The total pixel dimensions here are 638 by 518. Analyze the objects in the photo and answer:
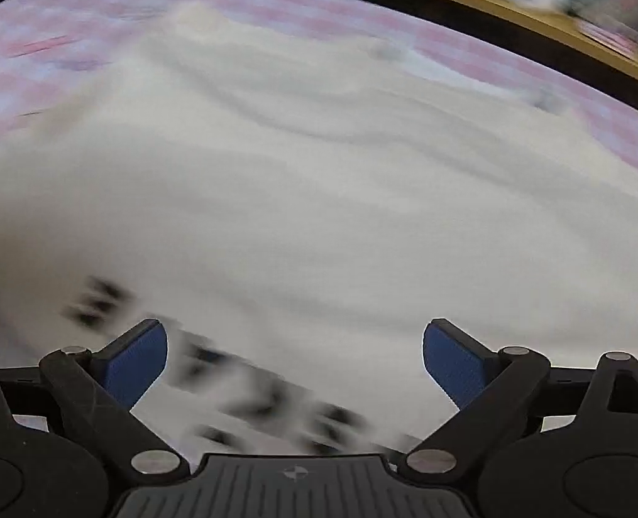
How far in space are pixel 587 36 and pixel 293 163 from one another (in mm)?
385

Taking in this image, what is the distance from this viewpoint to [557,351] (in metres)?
0.215

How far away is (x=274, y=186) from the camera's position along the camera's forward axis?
0.267 m

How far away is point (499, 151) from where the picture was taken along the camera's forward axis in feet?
0.967

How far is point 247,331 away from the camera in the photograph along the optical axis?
0.208m

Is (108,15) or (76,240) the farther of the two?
(108,15)

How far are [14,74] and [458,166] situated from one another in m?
0.368

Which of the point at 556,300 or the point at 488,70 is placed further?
the point at 488,70

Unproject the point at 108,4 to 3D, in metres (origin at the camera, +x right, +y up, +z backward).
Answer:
(-0.224, 0.268, -0.406)

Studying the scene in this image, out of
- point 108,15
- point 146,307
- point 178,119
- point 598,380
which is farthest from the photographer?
point 108,15

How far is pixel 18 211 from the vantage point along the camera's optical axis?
22.8cm

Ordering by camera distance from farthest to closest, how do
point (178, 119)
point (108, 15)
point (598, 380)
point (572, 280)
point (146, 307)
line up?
1. point (108, 15)
2. point (178, 119)
3. point (572, 280)
4. point (146, 307)
5. point (598, 380)

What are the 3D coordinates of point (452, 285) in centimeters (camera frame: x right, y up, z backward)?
(6.9, -1.4, -23.5)

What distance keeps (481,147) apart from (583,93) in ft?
0.688

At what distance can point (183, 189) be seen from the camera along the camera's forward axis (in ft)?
0.841

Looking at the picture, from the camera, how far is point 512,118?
0.313 m

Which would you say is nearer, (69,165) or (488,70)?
(69,165)

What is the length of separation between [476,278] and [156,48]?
311 millimetres

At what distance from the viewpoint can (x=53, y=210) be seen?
0.233 meters

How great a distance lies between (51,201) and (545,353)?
0.925 feet

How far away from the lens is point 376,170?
0.921 feet

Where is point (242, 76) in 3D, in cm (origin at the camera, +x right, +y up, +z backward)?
(-5.8, 13.8, -33.1)
